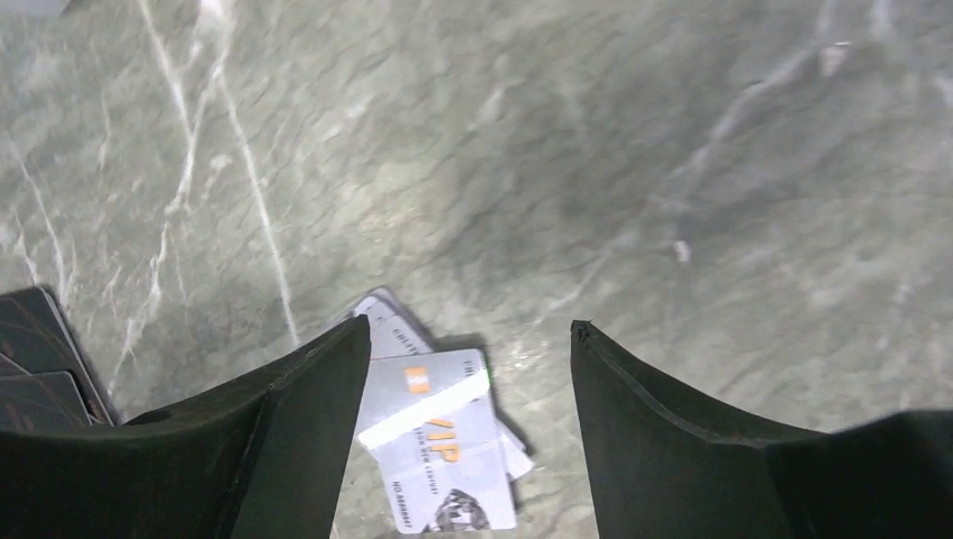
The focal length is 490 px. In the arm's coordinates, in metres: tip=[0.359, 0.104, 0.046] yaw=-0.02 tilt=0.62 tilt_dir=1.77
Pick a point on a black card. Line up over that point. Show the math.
Black card: at (41, 401)
Spot straight below the gripper: (486, 288)
Error right in the image ≈ -0.209 m
Error up in the image ≈ -0.061 m
Image right, in the arm's axes = (cos(yaw), sin(yaw)) = (cos(-0.02), sin(-0.02)) = (1.000, -0.020)
Image up, in the arm's axes = (-sin(yaw), cos(yaw)) = (0.020, 1.000)
Move = error right × image right + error up × image up = -0.209 × (1.000, -0.020) + (-0.061) × (0.020, 1.000) = (-0.210, -0.057) m
Goal = tip + move = (0.359, 0.104) + (-0.210, -0.057) = (0.149, 0.047) m
Distance to move = √((-0.210)² + (-0.057)²) = 0.218 m
Lined up before moving (within 0.02 m)? 0.218 ≥ 0.02, so no
